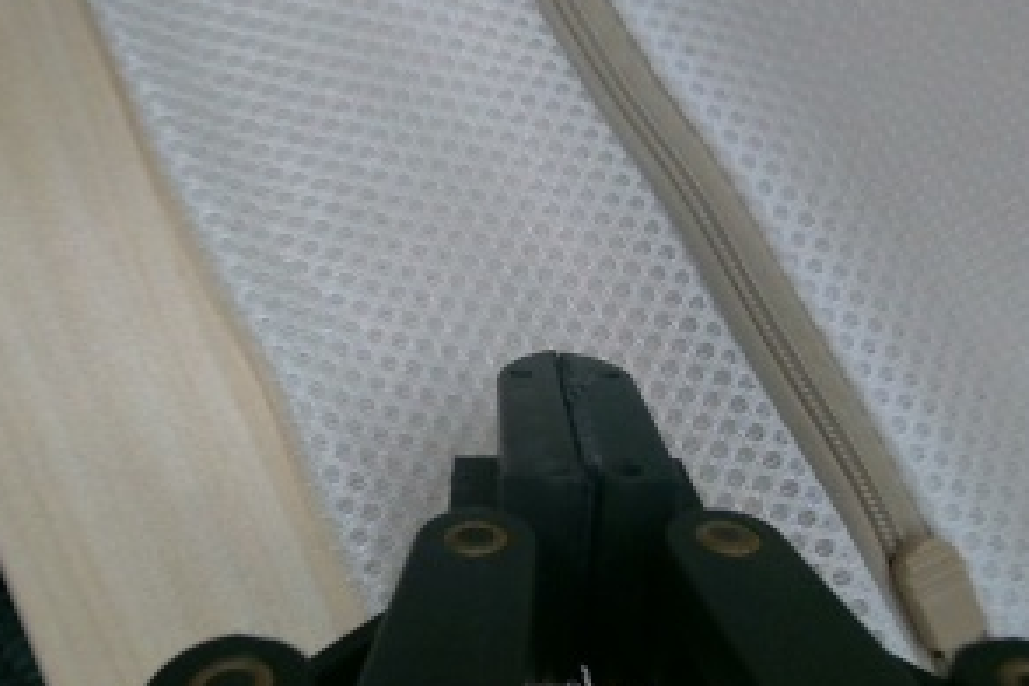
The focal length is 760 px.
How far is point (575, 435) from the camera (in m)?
0.08
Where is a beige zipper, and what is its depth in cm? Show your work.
Location: (729, 281)
Opposite edges: (721, 311), (784, 273)
Size in the image = sqrt((784 - 721)^2 + (311 - 273)^2) = 74 px
Physical size: about 1.3 cm
Distance = focal length * physical size / size in the image = 760 * 1.3 / 74 = 13.4 cm
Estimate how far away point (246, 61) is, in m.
0.14
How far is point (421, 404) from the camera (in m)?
0.13
